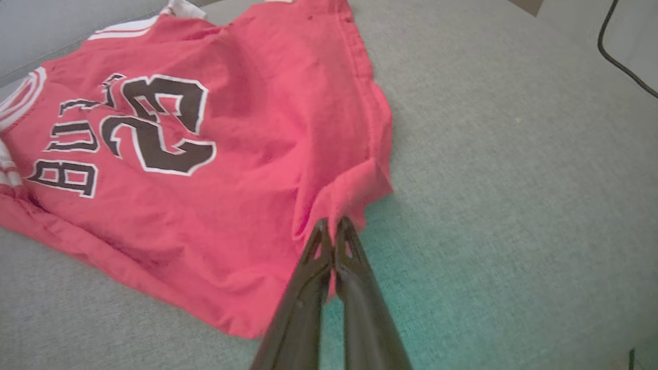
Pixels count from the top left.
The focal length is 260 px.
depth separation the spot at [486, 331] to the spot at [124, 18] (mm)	331
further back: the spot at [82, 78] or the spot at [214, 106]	spot at [82, 78]
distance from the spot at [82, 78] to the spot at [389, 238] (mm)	291
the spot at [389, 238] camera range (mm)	149
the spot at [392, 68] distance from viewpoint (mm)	221
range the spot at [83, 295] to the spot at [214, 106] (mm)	142
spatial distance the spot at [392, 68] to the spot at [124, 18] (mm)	512
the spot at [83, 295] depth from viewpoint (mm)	143
